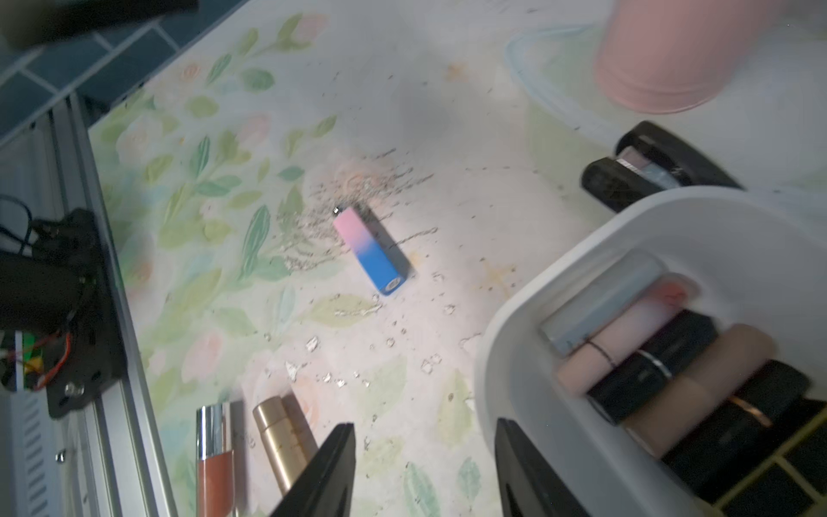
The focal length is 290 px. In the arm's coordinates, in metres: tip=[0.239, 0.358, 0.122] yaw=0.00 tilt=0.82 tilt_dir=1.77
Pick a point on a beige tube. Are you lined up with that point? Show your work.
Beige tube: pixel (742, 349)
Going straight down, the gripper lands at: (451, 403)
Offset right in the picture ≈ 0.153 m
Offset up in the picture ≈ 0.030 m
Picture right, in the arm's axes = (cos(yaw), sin(yaw)) = (cos(0.00), sin(0.00)) = (1.000, 0.000)
Picture up, in the arm's axes = (-sin(yaw), cos(yaw)) = (0.000, 1.000)
Move = offset right × picture right + offset up × picture up = 0.153 × (1.000, 0.000) + 0.030 × (0.000, 1.000) = (0.153, 0.030) m
Goal = tip + move = (0.239, 0.358) + (0.153, 0.030) = (0.392, 0.388) m
Length of the move = √(0.153² + 0.030²) = 0.156 m
Lined up (within 0.02 m)? 0.156 ≥ 0.02, so no
